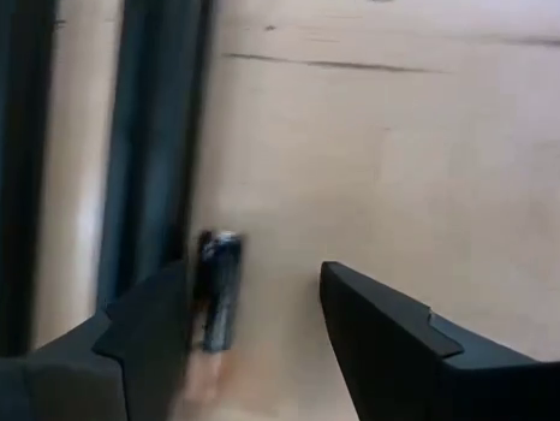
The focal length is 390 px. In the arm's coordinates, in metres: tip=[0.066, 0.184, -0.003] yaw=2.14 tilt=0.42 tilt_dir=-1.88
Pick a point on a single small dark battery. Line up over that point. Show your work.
Single small dark battery: pixel (219, 292)
Spot straight below the gripper: (263, 277)
Offset right in the image ≈ -0.012 m
Offset up in the image ≈ -0.004 m
Image right, in the arm's axes = (cos(yaw), sin(yaw)) = (cos(2.14), sin(2.14)) = (-0.539, 0.842)
Image up, in the arm's axes = (-sin(yaw), cos(yaw)) = (-0.842, -0.539)
Move = offset right × image right + offset up × image up = -0.012 × (-0.539, 0.842) + (-0.004) × (-0.842, -0.539) = (0.010, -0.008) m
New position = tip + move = (0.066, 0.184) + (0.010, -0.008) = (0.076, 0.176) m
Length of the move = √(0.010² + (-0.008)²) = 0.013 m
Already lined up (within 0.02 m)? 0.013 < 0.02, so yes
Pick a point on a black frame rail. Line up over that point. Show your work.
Black frame rail: pixel (155, 138)
Spot straight below the gripper: (263, 277)
Offset right in the image ≈ -0.025 m
Offset up in the image ≈ 0.039 m
Image right, in the arm's axes = (cos(yaw), sin(yaw)) = (cos(2.14), sin(2.14)) = (-0.539, 0.842)
Image up, in the arm's axes = (-sin(yaw), cos(yaw)) = (-0.842, -0.539)
Move = offset right × image right + offset up × image up = -0.025 × (-0.539, 0.842) + 0.039 × (-0.842, -0.539) = (-0.019, -0.042) m
New position = tip + move = (0.066, 0.184) + (-0.019, -0.042) = (0.047, 0.142) m
Length of the move = √((-0.019)² + (-0.042)²) = 0.046 m
Already lined up (within 0.02 m)? 0.046 ≥ 0.02, so no
